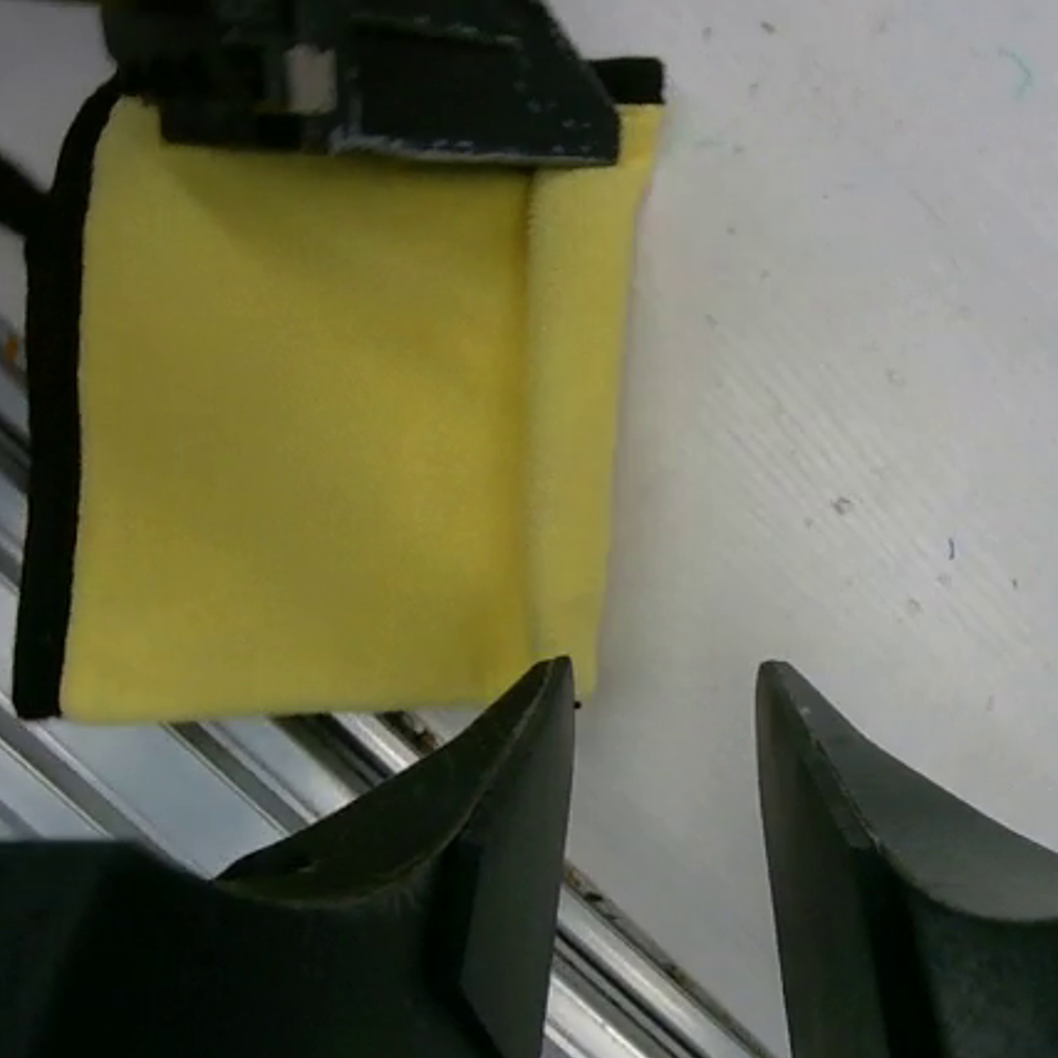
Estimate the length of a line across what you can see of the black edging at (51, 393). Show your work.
True size ≈ 14.1 cm
Endpoints: (22, 714), (77, 115)
Size in the image = √((77 − 22)² + (714 − 115)²) = 602 px
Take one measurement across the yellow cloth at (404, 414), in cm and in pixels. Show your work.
True size ≈ 12.2 cm
Endpoints: (81, 399), (613, 425)
Size in the image = √((613 − 81)² + (425 − 399)²) = 533 px
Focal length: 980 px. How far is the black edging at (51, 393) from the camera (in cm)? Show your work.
Depth = focal length × true size ÷ size in the image = 980 × 14.1 ÷ 602 = 23.0 cm
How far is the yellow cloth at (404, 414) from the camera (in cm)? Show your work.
Depth = focal length × true size ÷ size in the image = 980 × 12.2 ÷ 533 = 22.4 cm
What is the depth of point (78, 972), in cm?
3.1
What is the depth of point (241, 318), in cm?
22.7
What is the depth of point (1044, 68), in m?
0.253
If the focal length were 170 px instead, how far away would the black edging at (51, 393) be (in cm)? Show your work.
Depth = focal length × true size ÷ size in the image = 170 × 14.1 ÷ 602 = 4.0 cm
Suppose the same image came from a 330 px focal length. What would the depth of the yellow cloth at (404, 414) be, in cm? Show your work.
Depth = focal length × true size ÷ size in the image = 330 × 12.2 ÷ 533 = 7.6 cm
